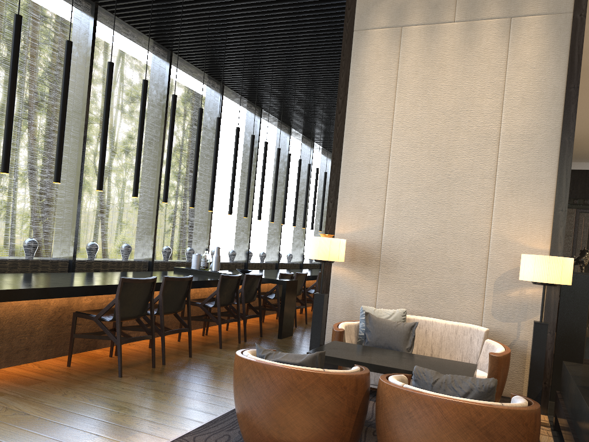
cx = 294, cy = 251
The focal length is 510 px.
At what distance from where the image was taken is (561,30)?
4.30m

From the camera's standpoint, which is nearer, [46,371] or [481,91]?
[46,371]

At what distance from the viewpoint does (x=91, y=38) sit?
6225 millimetres

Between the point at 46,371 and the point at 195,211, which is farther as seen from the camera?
the point at 195,211

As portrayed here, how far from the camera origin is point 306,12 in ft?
19.5

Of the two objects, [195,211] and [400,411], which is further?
[195,211]

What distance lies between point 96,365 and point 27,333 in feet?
2.07

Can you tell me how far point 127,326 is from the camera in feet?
16.3

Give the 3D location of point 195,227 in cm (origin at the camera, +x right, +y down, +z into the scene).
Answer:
(-169, -40, 870)

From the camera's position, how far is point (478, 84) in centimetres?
455

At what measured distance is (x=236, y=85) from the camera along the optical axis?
894 cm

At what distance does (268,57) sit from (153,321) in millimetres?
4631

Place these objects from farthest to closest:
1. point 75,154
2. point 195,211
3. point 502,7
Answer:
point 195,211, point 75,154, point 502,7

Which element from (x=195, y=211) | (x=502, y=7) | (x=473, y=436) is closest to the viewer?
(x=473, y=436)

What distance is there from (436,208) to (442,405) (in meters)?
2.70

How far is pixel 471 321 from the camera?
14.8 feet

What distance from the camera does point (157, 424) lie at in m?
3.25

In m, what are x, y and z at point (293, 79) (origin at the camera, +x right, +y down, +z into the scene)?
(-0.01, -2.83, 8.38)

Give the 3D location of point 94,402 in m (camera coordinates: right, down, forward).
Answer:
(-1.39, 1.06, 3.55)

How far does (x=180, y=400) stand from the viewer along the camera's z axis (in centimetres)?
376

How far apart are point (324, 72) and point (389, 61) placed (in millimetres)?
3257

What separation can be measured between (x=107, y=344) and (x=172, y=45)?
445 centimetres

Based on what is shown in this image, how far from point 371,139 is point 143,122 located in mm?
2445
